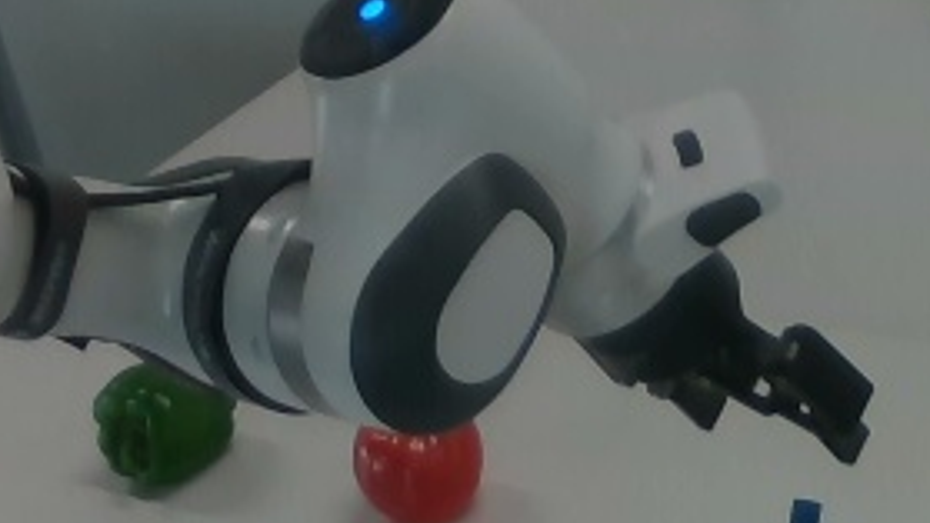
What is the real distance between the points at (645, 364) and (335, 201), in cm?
19.7
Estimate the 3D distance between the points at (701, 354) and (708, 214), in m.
0.083
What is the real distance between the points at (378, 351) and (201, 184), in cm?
13.1
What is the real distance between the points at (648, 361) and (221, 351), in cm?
19.7
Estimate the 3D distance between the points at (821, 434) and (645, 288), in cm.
14.3
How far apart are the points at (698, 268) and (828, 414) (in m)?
0.095
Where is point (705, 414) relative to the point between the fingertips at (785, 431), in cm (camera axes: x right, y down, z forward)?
-4.1, -0.8, 1.9
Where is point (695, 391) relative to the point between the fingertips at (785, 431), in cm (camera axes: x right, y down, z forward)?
-4.6, -2.0, 0.9
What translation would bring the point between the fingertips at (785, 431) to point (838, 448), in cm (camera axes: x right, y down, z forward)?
2.4, 0.8, -4.7
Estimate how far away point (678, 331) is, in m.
0.897
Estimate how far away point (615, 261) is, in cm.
84.7
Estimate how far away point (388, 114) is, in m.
0.754
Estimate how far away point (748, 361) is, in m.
0.928
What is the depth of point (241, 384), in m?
0.812
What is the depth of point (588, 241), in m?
0.835
